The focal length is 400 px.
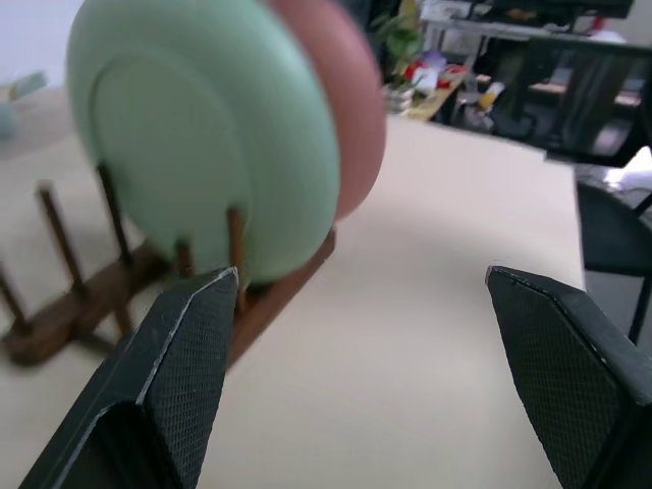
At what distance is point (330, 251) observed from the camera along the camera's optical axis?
0.345 metres

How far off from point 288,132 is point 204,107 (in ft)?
0.152

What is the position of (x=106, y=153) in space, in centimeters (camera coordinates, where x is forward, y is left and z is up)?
(25.8, 14.3, 6.1)

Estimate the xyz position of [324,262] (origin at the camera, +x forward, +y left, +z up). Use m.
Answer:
(0.336, 0.002, -0.013)

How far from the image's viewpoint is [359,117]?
24.6 centimetres

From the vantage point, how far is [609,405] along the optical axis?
0.059m

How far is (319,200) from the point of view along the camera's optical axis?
211 mm

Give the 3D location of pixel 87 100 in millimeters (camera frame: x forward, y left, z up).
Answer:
(238, 144, 88)

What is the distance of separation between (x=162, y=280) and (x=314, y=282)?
0.379ft

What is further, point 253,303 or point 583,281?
point 583,281

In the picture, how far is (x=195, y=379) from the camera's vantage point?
0.072 meters

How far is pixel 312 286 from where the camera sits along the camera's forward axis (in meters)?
0.311

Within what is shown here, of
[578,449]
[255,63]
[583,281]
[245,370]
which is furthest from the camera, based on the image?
[583,281]

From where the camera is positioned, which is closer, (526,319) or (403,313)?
(526,319)

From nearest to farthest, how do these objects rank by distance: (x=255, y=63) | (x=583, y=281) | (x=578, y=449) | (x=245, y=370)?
(x=578, y=449)
(x=255, y=63)
(x=245, y=370)
(x=583, y=281)

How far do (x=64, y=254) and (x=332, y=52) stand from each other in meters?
0.205

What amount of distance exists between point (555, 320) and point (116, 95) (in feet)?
0.805

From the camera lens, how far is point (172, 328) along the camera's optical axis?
67 mm

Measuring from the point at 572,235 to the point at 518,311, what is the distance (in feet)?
1.271

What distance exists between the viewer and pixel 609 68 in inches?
46.07

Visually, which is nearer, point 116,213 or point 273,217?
point 273,217

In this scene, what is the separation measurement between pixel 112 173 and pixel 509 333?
0.263 metres

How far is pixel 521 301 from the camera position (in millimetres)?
86
